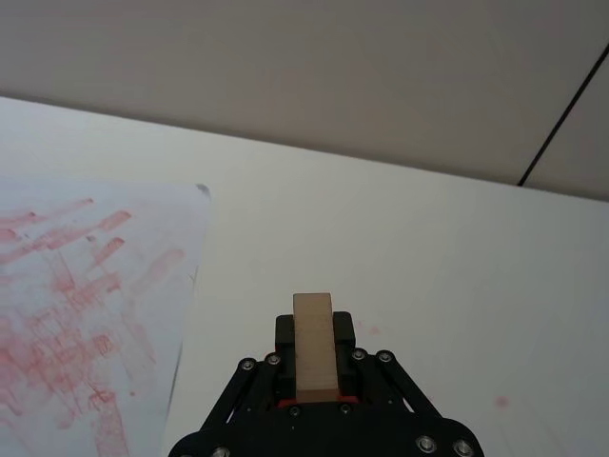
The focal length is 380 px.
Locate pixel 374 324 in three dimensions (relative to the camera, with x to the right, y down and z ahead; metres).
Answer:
(0.044, 0.060, 0.236)

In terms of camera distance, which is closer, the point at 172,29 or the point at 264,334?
the point at 264,334

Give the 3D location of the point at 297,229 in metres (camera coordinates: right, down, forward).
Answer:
(-0.005, 0.001, 0.283)

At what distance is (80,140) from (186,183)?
0.11 m

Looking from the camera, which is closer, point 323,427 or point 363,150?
point 323,427

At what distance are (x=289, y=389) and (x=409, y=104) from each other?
249 millimetres

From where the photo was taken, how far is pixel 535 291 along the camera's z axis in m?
0.26

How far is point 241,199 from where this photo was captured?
0.30 metres

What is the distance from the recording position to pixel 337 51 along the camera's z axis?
290mm

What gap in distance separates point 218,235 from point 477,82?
0.23m

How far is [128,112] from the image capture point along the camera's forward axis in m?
0.36

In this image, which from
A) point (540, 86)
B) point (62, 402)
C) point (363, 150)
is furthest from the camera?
point (363, 150)

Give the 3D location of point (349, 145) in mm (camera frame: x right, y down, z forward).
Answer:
(42, -77, 346)

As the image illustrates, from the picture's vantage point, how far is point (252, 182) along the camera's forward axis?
0.31 metres

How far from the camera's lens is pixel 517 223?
1.004 ft

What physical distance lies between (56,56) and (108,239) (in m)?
0.20

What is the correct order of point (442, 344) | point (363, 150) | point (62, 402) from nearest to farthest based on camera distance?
point (62, 402) → point (442, 344) → point (363, 150)

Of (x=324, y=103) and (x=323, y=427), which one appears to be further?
(x=324, y=103)

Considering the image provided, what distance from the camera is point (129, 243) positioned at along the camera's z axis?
261mm

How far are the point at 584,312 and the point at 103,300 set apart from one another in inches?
12.47

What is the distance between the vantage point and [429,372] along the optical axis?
21.7cm

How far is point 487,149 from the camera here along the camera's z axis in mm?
324

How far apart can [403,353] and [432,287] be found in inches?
2.26
